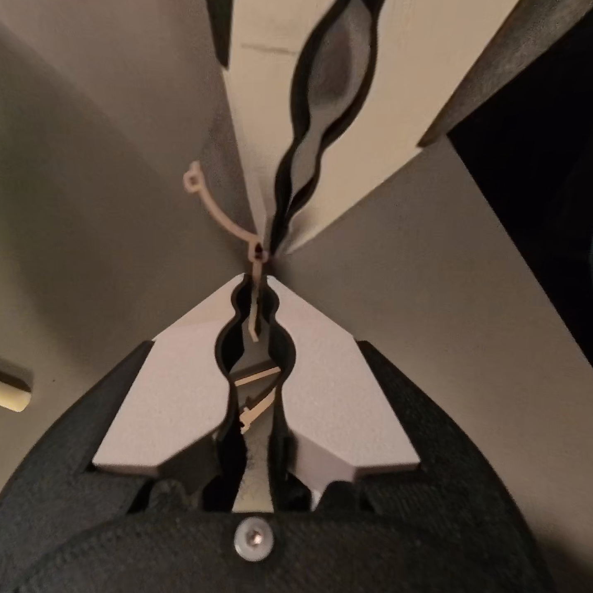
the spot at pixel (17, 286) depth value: 143mm.
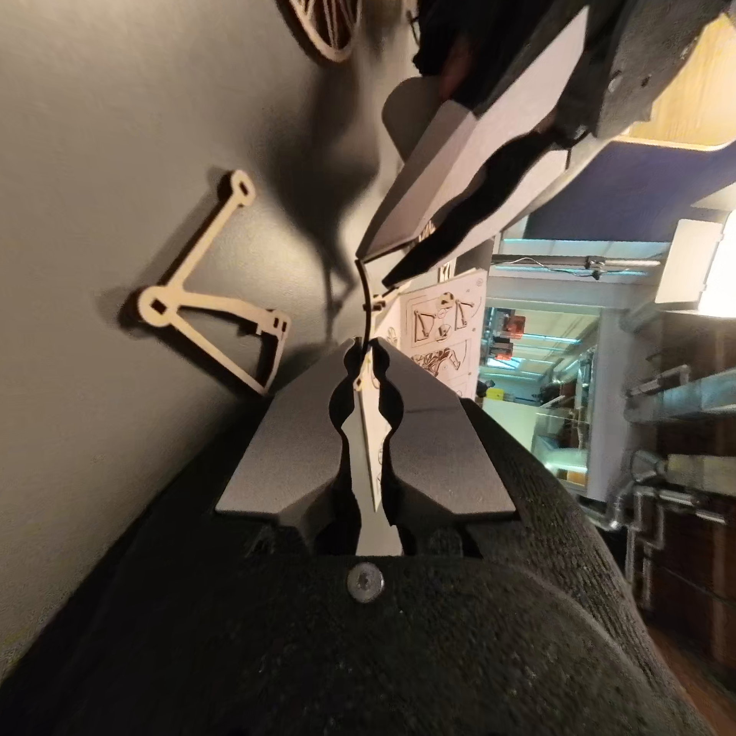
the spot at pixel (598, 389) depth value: 4556mm.
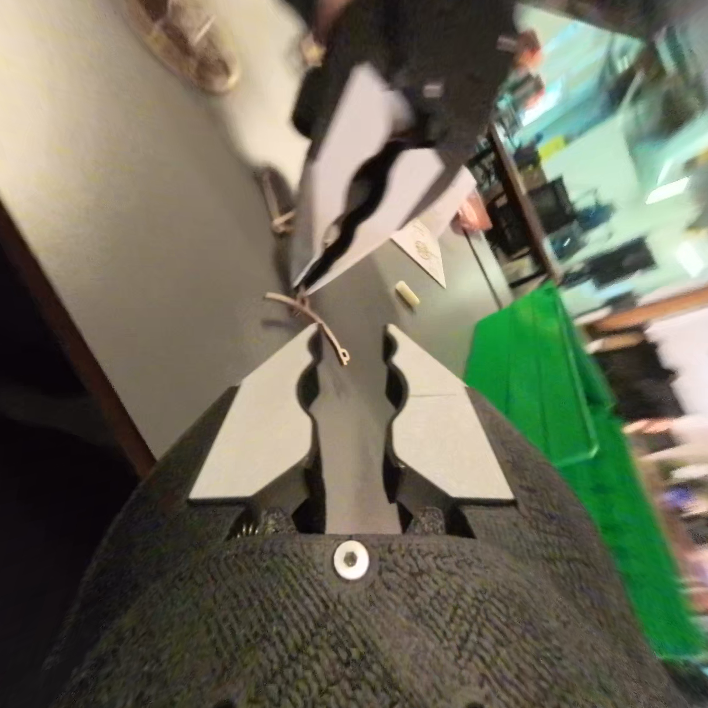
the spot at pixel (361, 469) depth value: 172mm.
